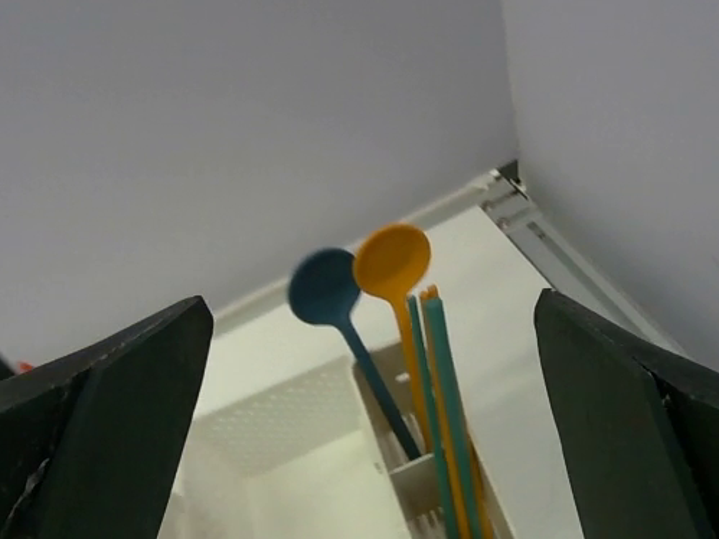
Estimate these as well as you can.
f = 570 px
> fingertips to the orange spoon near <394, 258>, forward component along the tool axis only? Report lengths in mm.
93
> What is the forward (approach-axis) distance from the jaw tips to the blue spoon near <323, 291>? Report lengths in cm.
7.9
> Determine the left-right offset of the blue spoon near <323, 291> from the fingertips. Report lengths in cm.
2.8 left
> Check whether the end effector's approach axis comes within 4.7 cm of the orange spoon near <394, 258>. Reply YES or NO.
NO
